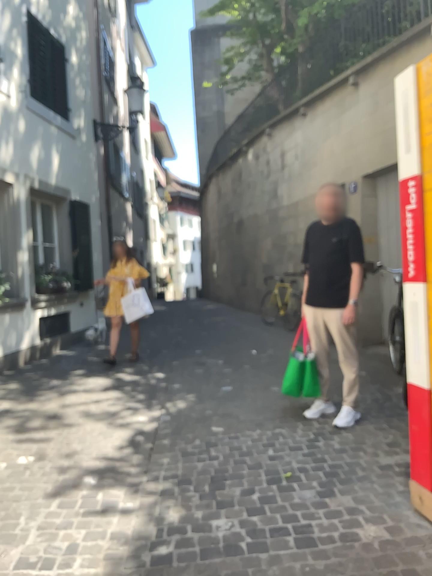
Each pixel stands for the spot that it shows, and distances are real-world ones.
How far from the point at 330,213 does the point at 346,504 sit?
6.93ft

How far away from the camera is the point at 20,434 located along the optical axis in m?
3.86

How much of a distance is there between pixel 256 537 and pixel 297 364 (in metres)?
1.97

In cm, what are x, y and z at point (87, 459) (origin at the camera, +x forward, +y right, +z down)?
(336, -89, 119)

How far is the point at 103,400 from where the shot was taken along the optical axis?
4828 millimetres

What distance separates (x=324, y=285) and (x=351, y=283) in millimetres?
207

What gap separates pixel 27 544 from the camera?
2318mm

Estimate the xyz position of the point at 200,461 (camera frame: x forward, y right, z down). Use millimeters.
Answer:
(3221, -110, 1155)

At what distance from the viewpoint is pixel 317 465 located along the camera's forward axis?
119 inches

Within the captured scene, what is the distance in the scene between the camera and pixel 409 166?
2.26m

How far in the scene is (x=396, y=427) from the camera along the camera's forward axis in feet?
11.8

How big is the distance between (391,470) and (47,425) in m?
2.73

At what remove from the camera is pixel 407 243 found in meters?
2.32

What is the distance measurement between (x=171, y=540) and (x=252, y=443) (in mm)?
1234

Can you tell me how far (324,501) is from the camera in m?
2.59

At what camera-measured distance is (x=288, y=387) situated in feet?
13.4

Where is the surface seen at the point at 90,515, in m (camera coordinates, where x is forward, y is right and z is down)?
(2.60, -0.68, 1.22)
